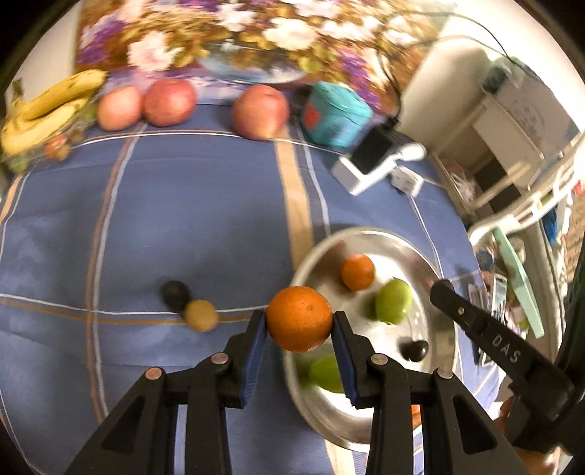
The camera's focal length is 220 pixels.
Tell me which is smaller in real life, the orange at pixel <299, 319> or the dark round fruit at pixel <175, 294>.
The dark round fruit.
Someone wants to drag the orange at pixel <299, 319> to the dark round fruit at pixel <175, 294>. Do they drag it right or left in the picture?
Left.
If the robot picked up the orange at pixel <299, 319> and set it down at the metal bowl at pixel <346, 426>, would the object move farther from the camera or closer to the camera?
Farther.
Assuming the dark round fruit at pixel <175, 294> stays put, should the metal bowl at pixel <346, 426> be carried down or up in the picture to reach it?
Up.
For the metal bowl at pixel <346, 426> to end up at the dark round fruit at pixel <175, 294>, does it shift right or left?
Left.
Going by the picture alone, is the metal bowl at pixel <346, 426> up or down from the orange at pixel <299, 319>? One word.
Down.
